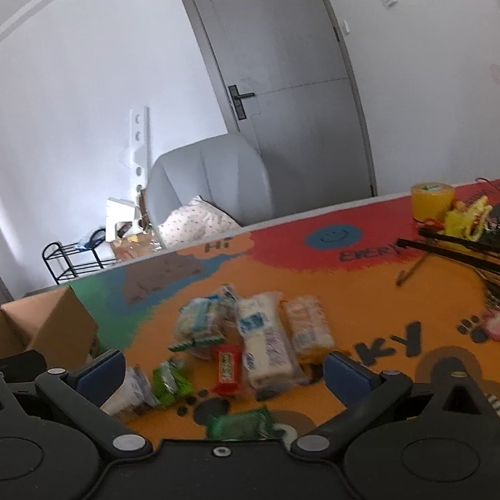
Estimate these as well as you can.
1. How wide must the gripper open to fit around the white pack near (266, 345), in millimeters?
The white pack near (266, 345): about 44 mm.
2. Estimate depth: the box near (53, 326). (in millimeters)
It's about 323 mm away.
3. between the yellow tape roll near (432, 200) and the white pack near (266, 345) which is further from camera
That's the yellow tape roll.
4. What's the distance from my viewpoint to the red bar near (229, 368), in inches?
11.3 in.
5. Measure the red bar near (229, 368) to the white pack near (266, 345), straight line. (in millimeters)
Somewhere around 41 mm.
